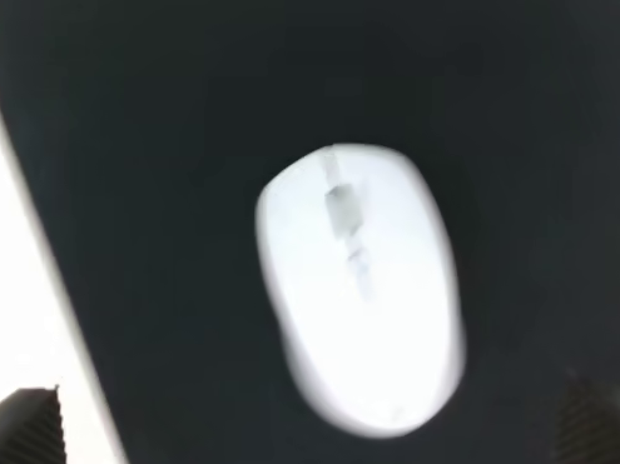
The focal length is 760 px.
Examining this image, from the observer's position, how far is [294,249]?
0.272 metres

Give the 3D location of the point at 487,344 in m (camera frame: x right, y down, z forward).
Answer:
(0.066, 0.042, 0.285)

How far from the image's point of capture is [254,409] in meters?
0.279

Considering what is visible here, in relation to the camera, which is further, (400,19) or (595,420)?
(400,19)

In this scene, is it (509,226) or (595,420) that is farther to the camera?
(509,226)

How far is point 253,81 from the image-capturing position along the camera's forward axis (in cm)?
26.7

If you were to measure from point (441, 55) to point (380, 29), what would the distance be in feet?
0.078

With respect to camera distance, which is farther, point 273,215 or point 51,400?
point 273,215

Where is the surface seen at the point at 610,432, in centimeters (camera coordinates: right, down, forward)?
(4.0, 2.7, 10.4)

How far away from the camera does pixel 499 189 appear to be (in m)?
0.279

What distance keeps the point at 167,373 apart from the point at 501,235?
13.2 cm

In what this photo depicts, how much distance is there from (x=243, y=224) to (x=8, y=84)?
0.307ft

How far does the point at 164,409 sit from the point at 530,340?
13.7 centimetres

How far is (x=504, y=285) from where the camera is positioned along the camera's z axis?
0.928 ft

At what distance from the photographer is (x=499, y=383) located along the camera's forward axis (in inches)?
11.27

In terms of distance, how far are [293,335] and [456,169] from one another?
84 millimetres

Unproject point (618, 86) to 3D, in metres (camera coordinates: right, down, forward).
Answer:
(0.112, -0.053, 0.280)

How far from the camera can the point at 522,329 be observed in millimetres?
285

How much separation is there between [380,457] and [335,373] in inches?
1.47

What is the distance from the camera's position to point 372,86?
10.66 inches

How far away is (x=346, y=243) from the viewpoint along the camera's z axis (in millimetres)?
272
